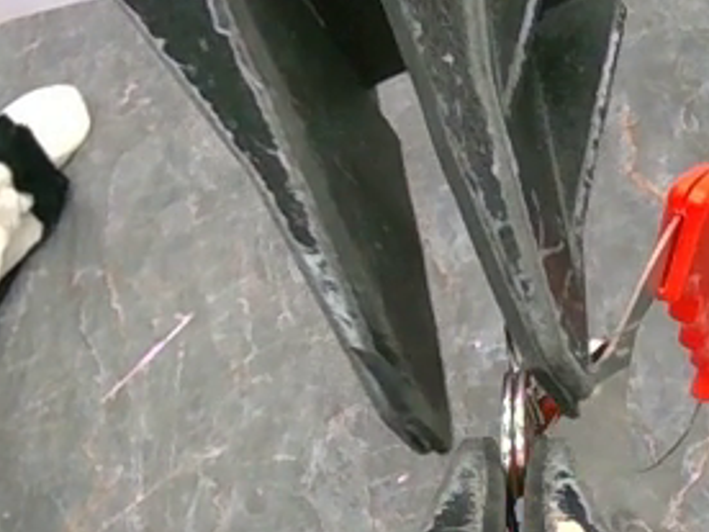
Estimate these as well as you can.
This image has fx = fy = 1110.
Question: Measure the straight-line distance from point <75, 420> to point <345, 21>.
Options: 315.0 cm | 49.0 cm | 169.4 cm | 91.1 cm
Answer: 49.0 cm

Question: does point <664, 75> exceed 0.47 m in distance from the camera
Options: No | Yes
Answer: Yes

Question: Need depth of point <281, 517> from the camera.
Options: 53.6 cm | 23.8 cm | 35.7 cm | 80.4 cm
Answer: 53.6 cm

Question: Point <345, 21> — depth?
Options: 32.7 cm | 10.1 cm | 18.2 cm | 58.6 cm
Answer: 18.2 cm

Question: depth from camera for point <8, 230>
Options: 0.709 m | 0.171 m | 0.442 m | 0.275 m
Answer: 0.709 m

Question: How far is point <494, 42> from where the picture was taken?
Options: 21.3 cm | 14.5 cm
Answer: 14.5 cm

